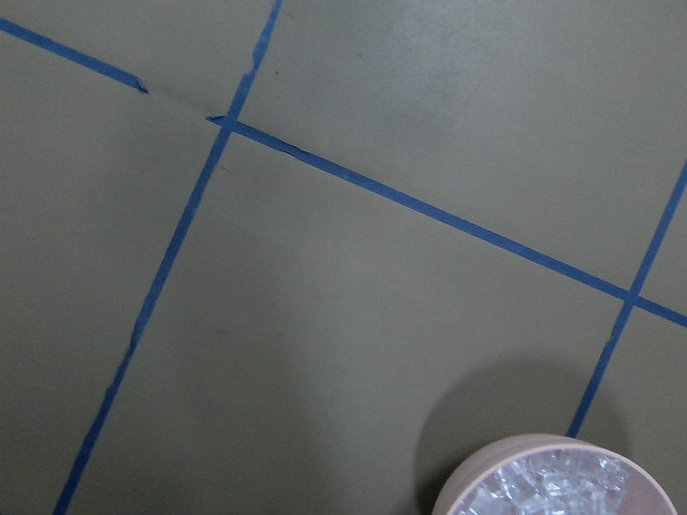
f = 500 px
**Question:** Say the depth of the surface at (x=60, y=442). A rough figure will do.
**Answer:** 17 in

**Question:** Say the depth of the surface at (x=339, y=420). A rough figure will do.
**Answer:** 18 in

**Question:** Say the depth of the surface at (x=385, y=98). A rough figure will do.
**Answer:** 17 in

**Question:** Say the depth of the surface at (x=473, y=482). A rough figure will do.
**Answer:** 14 in

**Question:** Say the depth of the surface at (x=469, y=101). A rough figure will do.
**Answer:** 18 in

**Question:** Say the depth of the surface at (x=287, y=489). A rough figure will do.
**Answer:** 18 in

